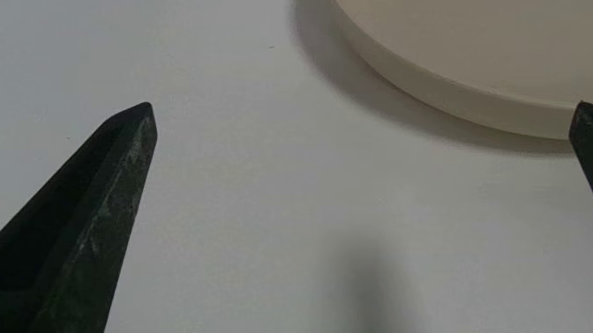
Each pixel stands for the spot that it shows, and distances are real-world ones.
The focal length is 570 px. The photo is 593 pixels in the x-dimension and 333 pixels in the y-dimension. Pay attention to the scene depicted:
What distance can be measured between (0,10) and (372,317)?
0.262 meters

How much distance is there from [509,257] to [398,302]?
0.044 m

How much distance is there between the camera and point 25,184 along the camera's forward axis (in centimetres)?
23.0

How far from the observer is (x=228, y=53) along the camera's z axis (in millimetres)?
281

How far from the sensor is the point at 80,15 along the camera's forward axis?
0.306 meters

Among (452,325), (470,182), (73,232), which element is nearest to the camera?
(73,232)

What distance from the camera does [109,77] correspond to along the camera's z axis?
0.271 metres

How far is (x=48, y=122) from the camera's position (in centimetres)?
25.2

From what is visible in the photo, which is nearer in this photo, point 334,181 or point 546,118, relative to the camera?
point 546,118

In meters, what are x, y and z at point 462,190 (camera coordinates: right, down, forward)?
(0.065, 0.009, 0.222)

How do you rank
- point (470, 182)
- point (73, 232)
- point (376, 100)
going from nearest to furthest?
point (73, 232) < point (470, 182) < point (376, 100)

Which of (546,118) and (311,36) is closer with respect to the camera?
(546,118)

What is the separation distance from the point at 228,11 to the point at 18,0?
0.120 metres

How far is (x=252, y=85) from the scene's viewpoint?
0.265 meters

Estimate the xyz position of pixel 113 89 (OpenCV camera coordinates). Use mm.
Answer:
(-85, -36, 266)

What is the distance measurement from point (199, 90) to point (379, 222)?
0.350ft

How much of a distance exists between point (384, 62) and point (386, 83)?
0.030 metres

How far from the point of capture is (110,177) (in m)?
0.094

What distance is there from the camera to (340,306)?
0.636ft

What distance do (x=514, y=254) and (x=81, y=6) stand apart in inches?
10.00

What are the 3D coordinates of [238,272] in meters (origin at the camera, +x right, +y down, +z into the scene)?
(-0.020, 0.037, 0.203)

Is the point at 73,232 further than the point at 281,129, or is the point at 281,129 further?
the point at 281,129

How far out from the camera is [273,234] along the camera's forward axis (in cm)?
21.3
